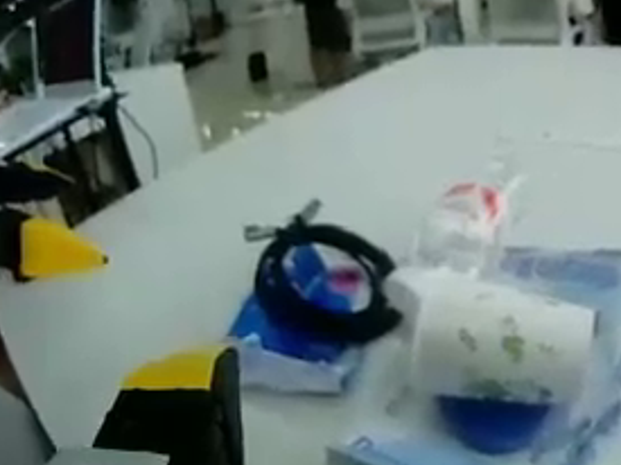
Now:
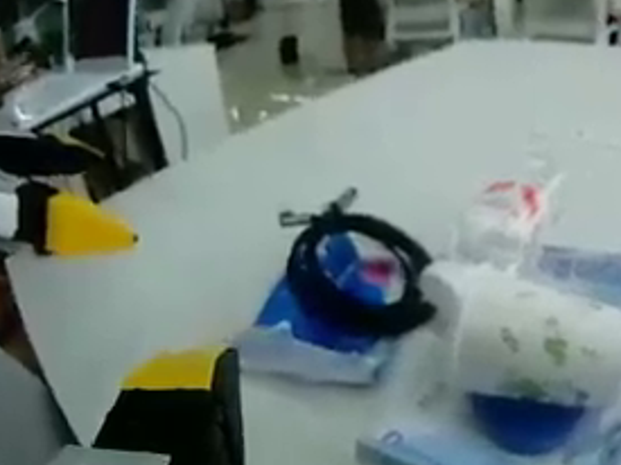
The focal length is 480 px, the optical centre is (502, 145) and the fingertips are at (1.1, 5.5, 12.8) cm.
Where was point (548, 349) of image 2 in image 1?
[505, 347]
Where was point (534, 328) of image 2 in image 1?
[491, 327]
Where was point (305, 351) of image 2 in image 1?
[275, 361]
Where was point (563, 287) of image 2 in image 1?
[525, 287]
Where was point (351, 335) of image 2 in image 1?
[318, 343]
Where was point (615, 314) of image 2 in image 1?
[573, 311]
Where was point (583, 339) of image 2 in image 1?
[540, 336]
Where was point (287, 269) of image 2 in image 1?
[255, 283]
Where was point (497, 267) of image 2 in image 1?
[457, 269]
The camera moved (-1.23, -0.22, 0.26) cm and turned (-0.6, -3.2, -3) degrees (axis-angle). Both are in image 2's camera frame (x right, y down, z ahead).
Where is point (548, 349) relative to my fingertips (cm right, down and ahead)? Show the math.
Match in image 1: (505, 347)
Lens distortion: too large to triangulate
Depth ~ 20.1 cm
Right of the camera ~ 2.1 cm
Down from the camera ~ 9.2 cm
Offset = (right, down, depth) - fingertips = (2.1, 9.2, 20.1) - (1.1, 5.5, 12.8) = (1.0, 3.7, 7.3) cm
Between the fingers? no
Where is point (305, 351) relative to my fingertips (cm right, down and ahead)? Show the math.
Match in image 1: (275, 361)
Lens distortion: too large to triangulate
Depth ~ 24.5 cm
Right of the camera ~ -11.5 cm
Down from the camera ~ 12.0 cm
Offset = (right, down, depth) - fingertips = (-11.5, 12.0, 24.5) - (1.1, 5.5, 12.8) = (-12.6, 6.5, 11.7) cm
Between the fingers? no
